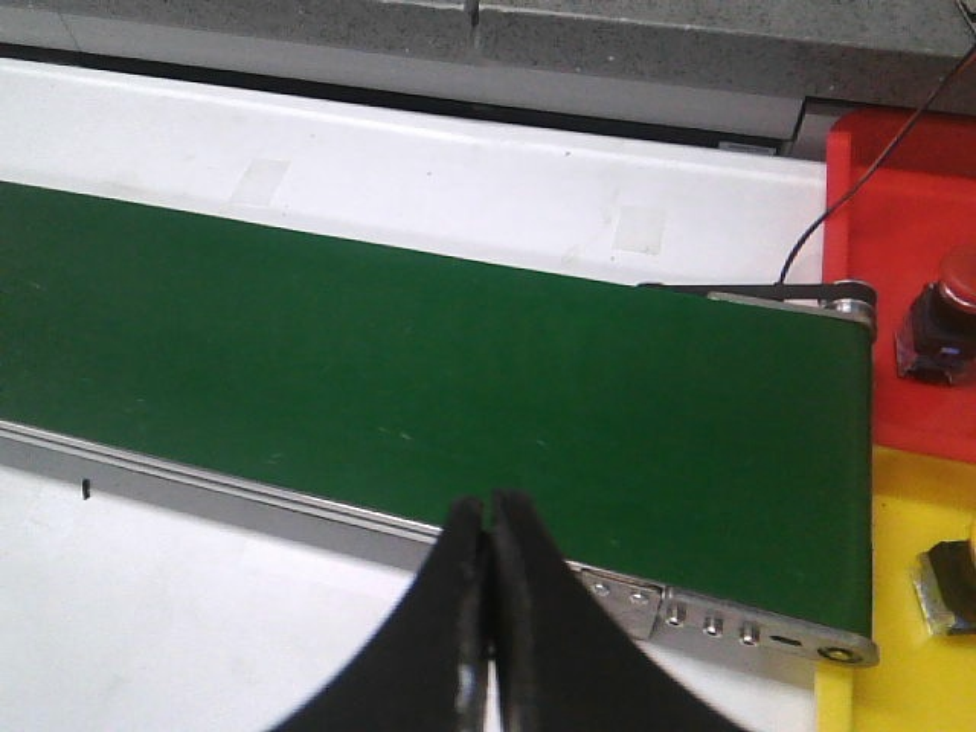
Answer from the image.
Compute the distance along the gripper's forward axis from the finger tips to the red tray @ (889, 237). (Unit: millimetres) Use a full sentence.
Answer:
The along-axis distance from the fingertips to the red tray @ (889, 237) works out to 371 millimetres.
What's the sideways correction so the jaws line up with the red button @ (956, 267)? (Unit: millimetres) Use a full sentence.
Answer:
I need to move sideways to line up with the red button @ (956, 267), and the move is 221 millimetres right.
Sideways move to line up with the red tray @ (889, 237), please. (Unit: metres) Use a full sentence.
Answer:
The left-right offset of the red tray @ (889, 237) with respect to the end effector is 0.247 metres right.
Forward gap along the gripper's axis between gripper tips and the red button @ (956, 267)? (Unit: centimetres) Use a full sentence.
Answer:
Along the gripper's pointing direction, the red button @ (956, 267) lies ahead of the fingertips by 25.5 centimetres.
